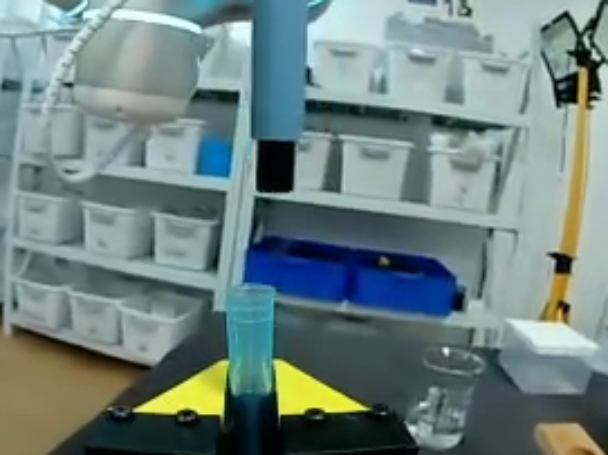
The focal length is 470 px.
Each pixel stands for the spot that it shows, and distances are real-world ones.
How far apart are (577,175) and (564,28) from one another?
2.156ft

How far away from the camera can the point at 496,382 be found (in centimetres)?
56.6

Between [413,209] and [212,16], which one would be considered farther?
[413,209]

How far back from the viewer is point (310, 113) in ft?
7.385

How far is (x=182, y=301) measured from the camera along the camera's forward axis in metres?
2.174

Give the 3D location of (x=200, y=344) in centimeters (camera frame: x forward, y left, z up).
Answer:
(59.1, 13.1, -15.2)

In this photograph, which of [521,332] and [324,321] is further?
[324,321]

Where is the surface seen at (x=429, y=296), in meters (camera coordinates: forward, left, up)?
(1.796, -0.492, -0.273)

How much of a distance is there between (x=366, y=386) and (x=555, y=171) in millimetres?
2158

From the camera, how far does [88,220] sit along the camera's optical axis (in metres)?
2.001

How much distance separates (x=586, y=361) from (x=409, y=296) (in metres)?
1.287

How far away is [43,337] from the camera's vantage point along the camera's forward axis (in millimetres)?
2146

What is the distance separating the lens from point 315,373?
55.2cm

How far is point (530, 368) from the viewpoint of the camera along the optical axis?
20.97 inches

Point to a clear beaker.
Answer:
[443, 400]

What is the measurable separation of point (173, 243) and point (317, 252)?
0.674 m

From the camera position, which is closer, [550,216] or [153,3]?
[153,3]

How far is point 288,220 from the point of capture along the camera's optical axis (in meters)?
2.426
